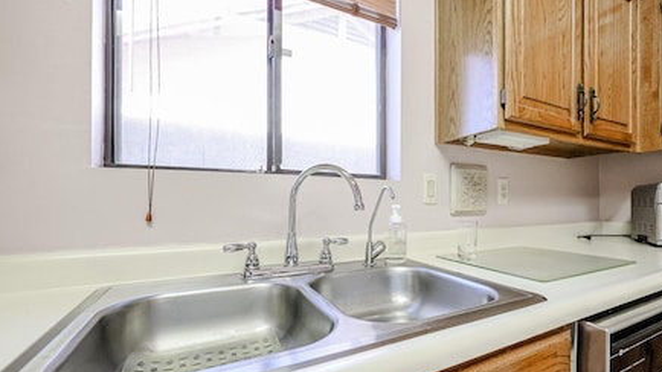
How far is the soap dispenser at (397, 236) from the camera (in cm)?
109.9
